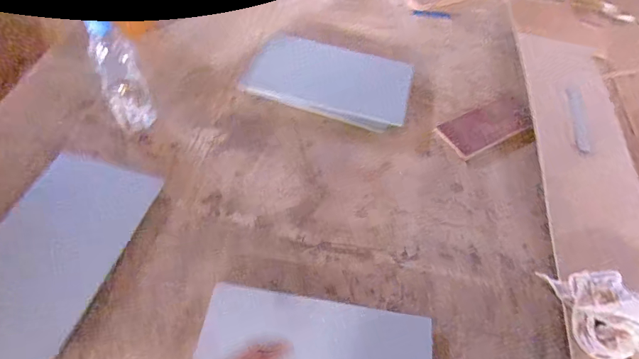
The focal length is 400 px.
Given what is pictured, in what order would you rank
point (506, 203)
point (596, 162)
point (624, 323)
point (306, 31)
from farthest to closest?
point (306, 31) → point (596, 162) → point (506, 203) → point (624, 323)

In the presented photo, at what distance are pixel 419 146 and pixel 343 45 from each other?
319 mm

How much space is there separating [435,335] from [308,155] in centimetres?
36.9

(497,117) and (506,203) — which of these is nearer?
(506,203)

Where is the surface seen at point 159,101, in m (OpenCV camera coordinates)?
(-0.313, -0.154, 0.788)

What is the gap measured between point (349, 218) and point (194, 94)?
40.6 centimetres

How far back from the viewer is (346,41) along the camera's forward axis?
3.027 feet

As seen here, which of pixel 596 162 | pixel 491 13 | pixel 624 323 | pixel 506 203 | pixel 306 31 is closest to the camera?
pixel 624 323

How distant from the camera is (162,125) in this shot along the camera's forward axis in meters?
0.76

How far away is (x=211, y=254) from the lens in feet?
2.04

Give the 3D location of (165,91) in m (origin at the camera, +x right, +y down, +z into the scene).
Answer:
(-0.307, -0.175, 0.805)

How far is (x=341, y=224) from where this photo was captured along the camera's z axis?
2.203 ft

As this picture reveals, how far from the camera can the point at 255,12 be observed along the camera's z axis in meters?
1.02

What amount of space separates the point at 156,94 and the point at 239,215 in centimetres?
32.4

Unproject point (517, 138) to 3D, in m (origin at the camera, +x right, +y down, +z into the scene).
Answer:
(0.381, -0.079, 0.775)

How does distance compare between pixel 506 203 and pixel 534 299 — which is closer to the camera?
pixel 534 299

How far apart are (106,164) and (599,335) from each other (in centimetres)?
80.8

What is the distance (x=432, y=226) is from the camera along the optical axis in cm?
67.8

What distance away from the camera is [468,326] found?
23.29 inches

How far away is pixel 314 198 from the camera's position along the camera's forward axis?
2.280ft

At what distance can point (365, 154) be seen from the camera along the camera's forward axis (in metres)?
0.76

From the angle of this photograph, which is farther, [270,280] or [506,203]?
[506,203]

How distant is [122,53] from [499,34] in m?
0.86
